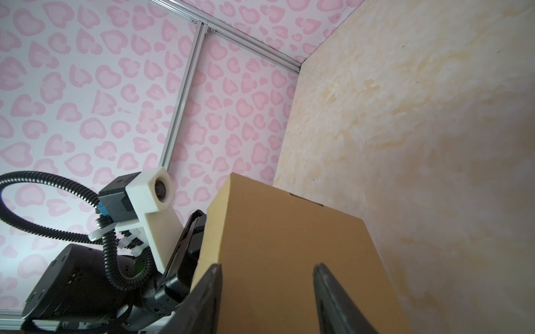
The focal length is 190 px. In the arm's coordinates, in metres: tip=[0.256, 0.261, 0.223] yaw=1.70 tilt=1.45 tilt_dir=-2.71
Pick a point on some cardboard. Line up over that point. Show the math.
Cardboard: pixel (272, 233)
Spot straight below the gripper: (501, 306)
Error right in the image: about -0.014 m
Error up in the image: about 0.029 m
Image right, in the arm's axes = (cos(yaw), sin(yaw)) = (cos(1.70), sin(1.70)) = (-0.129, 0.992)
Image up, in the arm's axes = (-sin(yaw), cos(yaw)) = (-0.992, -0.129)
Move = error right * image right + error up * image up = -0.014 * (-0.129, 0.992) + 0.029 * (-0.992, -0.129) = (-0.027, -0.018) m
Goal = tip + move = (0.256, 0.261) + (-0.027, -0.018) = (0.229, 0.243) m
Length of the move = sqrt((-0.027)^2 + (-0.018)^2) = 0.032 m
Already lined up (within 0.02 m)? 0.032 >= 0.02, so no
